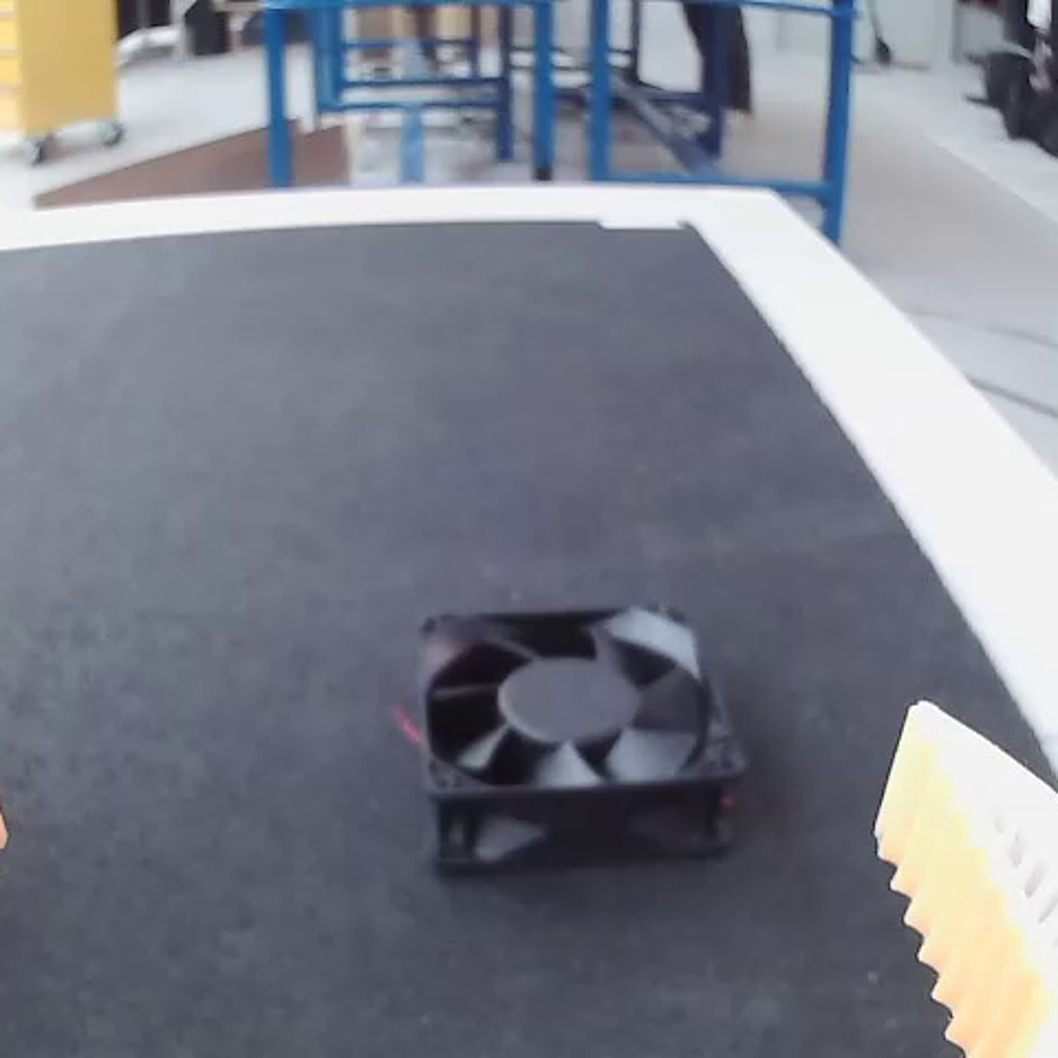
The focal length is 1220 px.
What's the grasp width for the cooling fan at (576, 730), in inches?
3.6 in
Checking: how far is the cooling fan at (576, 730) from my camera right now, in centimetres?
36.1 cm
